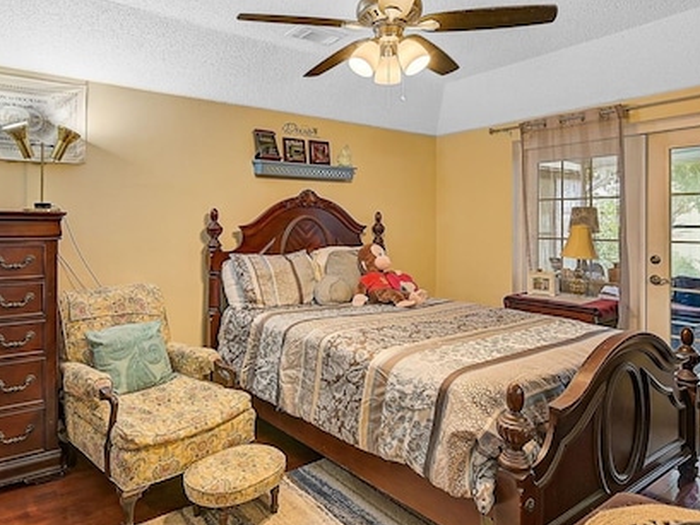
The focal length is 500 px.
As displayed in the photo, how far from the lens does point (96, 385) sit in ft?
7.49

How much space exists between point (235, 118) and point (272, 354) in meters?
1.91

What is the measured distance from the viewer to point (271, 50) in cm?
343

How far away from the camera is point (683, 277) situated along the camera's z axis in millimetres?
3733

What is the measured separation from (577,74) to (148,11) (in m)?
3.09

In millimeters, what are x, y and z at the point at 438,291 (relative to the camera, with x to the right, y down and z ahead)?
(914, 286, 5345)

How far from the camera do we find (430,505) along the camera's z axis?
219 cm

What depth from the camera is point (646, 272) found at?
389cm

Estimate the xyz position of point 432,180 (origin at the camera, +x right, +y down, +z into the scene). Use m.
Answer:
(0.84, -0.87, 5.20)

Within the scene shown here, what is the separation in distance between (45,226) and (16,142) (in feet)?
2.28

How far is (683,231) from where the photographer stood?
3.69 metres

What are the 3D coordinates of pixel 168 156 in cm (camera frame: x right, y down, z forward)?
(-132, -77, 347)

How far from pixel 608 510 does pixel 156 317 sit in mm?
2706

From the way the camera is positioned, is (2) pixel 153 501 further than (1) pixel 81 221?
No

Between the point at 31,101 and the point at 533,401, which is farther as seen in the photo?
the point at 31,101

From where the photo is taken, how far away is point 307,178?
4.23 metres

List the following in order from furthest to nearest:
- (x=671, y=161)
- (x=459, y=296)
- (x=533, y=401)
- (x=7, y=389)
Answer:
(x=459, y=296) → (x=671, y=161) → (x=7, y=389) → (x=533, y=401)

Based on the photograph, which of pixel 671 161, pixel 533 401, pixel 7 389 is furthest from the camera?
pixel 671 161

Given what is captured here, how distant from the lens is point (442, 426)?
80.5 inches

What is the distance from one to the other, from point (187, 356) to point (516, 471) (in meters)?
1.88

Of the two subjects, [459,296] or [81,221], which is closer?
[81,221]

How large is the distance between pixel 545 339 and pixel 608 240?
177 centimetres

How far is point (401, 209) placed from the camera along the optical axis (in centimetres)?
496
